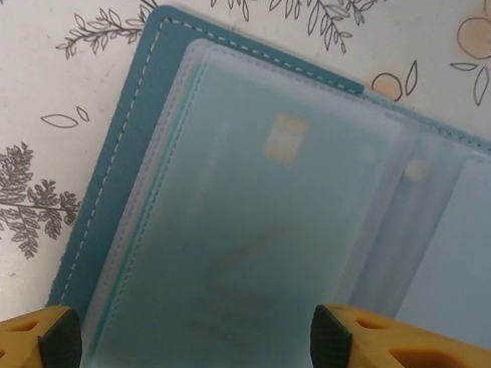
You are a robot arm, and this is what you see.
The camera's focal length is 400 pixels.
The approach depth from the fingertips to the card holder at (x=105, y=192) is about 2cm.
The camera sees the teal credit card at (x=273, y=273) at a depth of 10cm.
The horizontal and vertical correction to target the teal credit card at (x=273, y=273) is 2cm right and 0cm up.
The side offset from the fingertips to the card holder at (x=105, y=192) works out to 2cm left.
